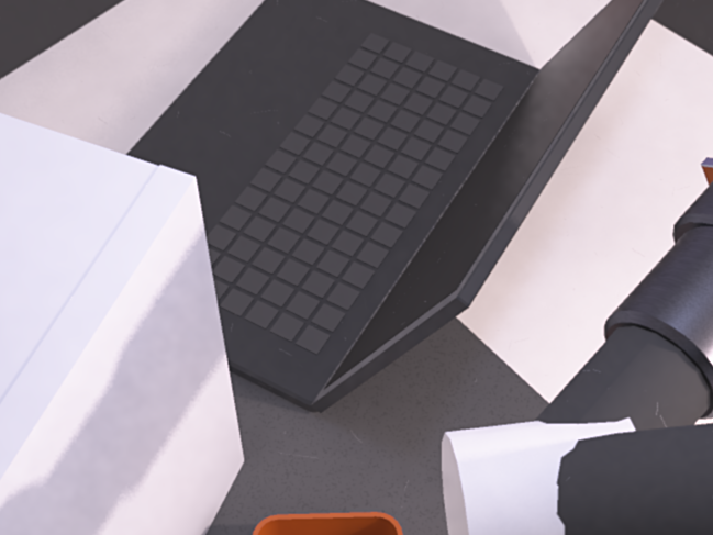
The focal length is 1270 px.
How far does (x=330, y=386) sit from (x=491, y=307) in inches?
5.25

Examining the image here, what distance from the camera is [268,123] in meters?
0.90

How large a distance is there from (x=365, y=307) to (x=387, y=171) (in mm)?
113

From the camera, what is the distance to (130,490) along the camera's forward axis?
23.34 inches

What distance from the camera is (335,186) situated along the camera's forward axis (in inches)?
34.17

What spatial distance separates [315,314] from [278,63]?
0.737ft

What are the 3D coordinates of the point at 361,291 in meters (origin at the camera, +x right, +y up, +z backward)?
(0.004, -0.016, -0.818)

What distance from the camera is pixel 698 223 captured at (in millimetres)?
488

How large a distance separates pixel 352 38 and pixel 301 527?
1.309 feet

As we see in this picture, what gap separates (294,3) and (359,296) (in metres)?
0.28

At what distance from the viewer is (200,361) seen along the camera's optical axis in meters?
0.63

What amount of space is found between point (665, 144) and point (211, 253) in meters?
0.33

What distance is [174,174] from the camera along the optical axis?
0.55 meters

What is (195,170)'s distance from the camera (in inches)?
34.56

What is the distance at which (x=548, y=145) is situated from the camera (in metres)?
0.66

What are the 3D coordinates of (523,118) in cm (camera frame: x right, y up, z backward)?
(10.9, 9.7, -82.4)

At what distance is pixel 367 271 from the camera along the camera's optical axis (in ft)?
2.71

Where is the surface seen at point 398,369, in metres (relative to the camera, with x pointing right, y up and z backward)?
(0.026, -0.064, -0.798)
